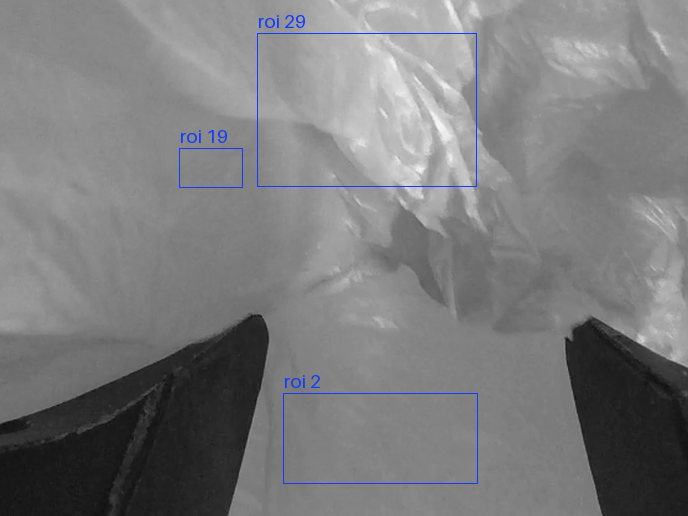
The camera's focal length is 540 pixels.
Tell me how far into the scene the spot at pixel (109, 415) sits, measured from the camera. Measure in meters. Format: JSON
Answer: {"result_m": 0.085}
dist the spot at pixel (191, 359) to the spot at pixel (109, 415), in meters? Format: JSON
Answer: {"result_m": 0.029}
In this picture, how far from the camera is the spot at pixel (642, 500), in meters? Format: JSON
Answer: {"result_m": 0.093}
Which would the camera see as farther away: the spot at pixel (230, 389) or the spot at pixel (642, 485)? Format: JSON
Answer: {"result": "spot at pixel (230, 389)"}
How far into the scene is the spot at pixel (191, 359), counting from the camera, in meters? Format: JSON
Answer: {"result_m": 0.113}
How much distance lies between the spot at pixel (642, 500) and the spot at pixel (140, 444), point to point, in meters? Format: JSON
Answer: {"result_m": 0.089}
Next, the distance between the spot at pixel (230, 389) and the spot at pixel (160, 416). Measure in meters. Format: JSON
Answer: {"result_m": 0.034}
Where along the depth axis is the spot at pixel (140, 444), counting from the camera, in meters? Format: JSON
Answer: {"result_m": 0.088}
